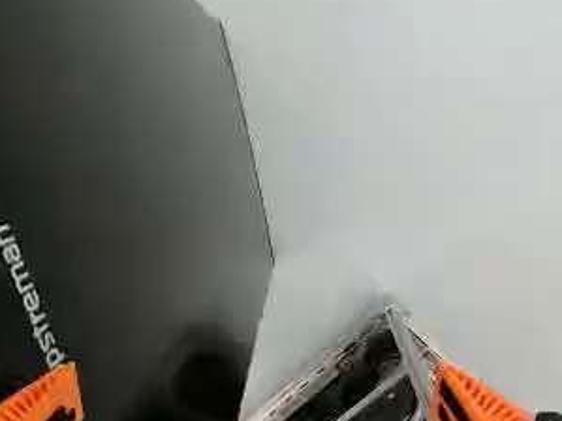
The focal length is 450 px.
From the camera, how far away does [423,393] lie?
566 mm

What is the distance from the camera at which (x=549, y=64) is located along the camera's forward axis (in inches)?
33.16

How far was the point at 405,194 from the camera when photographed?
89.0cm

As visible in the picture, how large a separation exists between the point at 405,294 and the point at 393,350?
0.13 m

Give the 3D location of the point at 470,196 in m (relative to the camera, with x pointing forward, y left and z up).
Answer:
(0.884, -0.355, 0.021)

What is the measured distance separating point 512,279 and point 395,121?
1.269ft

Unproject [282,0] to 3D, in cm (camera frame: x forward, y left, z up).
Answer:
(84.5, -0.1, 35.7)

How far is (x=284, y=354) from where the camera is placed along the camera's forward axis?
96.4 cm

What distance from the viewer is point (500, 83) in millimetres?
852

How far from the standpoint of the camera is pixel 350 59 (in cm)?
85.5

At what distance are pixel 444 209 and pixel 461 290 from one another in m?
0.17

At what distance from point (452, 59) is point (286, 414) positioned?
75.6 centimetres

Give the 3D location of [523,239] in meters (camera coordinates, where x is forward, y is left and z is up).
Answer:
(0.893, -0.462, -0.061)

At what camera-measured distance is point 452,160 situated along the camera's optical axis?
876 mm

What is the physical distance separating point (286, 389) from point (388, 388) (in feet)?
1.18

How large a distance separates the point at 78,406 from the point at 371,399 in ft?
1.84

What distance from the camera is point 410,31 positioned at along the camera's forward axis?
2.766 ft

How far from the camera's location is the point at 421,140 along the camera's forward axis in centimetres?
87.3
